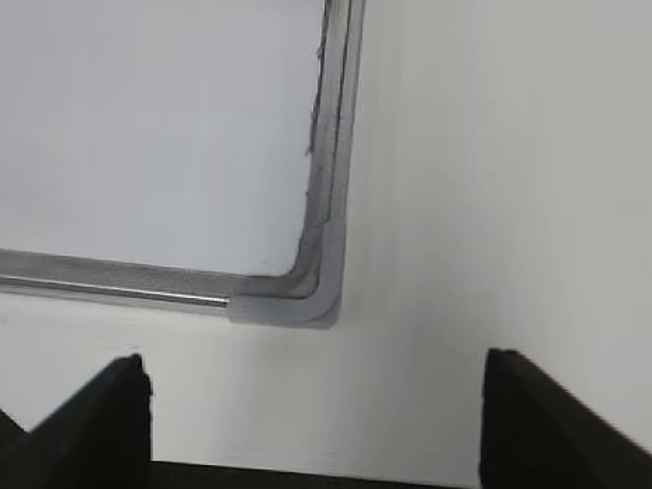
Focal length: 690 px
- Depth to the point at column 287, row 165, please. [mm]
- I'd estimate 319 mm.
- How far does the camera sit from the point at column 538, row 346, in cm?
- Approximately 29.7 cm.
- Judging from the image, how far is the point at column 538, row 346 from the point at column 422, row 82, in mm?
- Best guess: 139 mm.
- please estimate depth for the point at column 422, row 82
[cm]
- Roughly 34.3 cm from the viewpoint.
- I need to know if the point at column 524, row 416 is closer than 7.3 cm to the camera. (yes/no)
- No.
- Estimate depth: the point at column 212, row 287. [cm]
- I'd estimate 29.4 cm.
